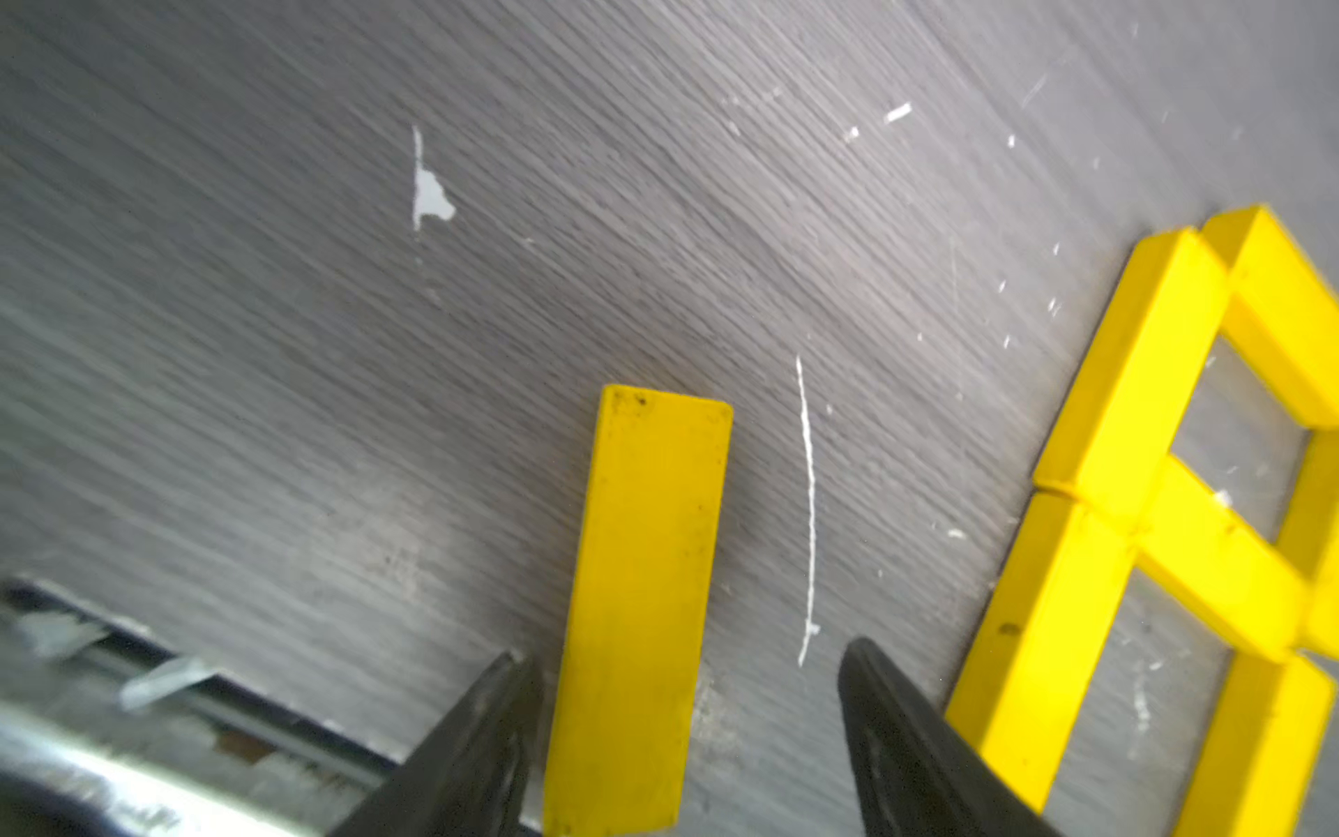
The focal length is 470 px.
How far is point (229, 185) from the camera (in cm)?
9.0
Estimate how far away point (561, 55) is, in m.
0.11
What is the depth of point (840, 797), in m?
0.13
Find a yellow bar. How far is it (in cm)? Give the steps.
Location: (662, 437)
Opposite edges: (570, 609), (703, 628)
Apparent size = sqrt((703 - 570)^2 + (628 - 609)^2) = 134 px
Real size ≈ 2.8 cm
Distance = focal length * real size / apparent size = 470 * 2.8 / 134 = 9.8 cm
